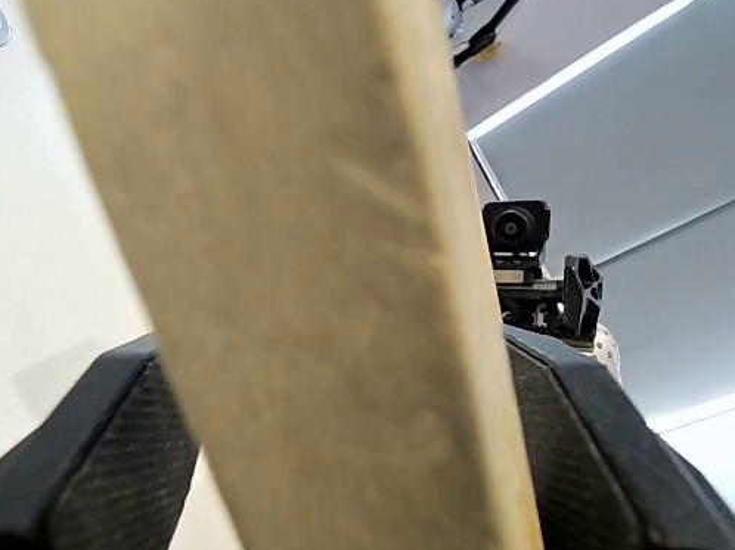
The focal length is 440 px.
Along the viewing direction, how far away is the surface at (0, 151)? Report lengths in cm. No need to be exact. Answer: 23
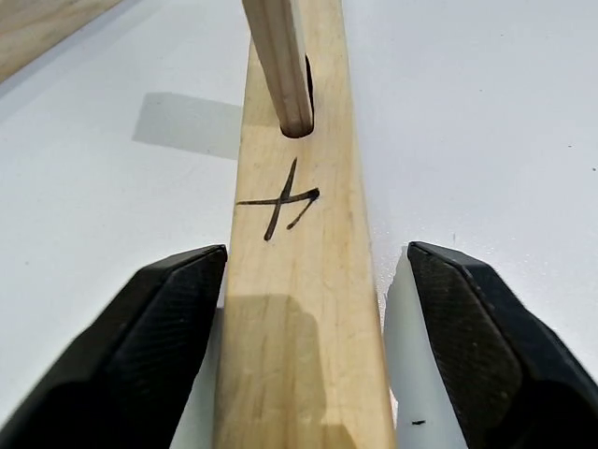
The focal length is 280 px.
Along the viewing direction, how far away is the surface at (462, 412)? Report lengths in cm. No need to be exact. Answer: 7
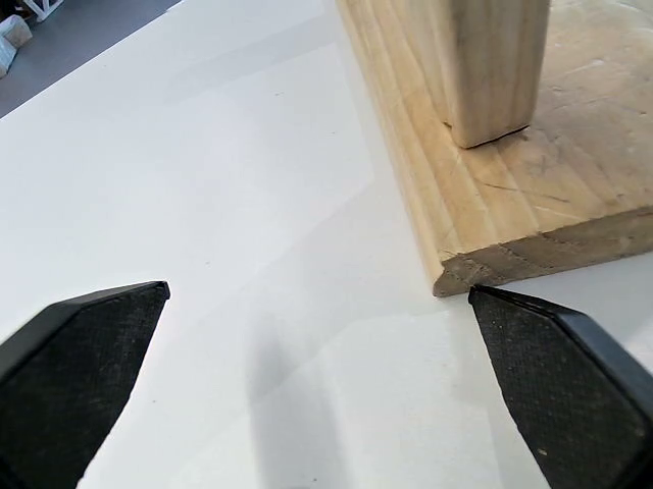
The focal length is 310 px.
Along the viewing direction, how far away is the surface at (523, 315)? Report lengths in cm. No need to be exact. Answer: 7
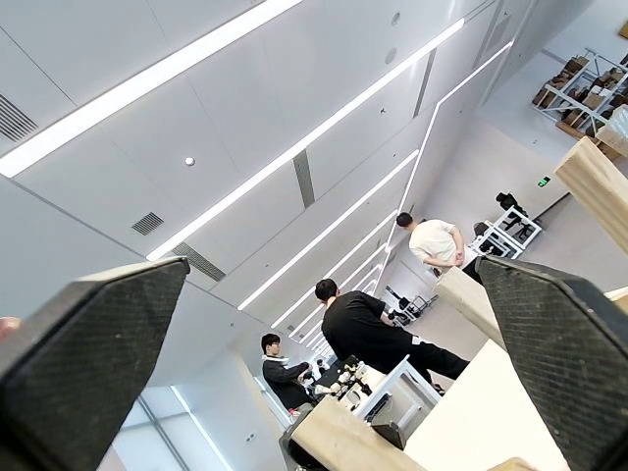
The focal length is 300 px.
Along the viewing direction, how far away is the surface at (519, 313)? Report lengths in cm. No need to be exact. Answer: 8
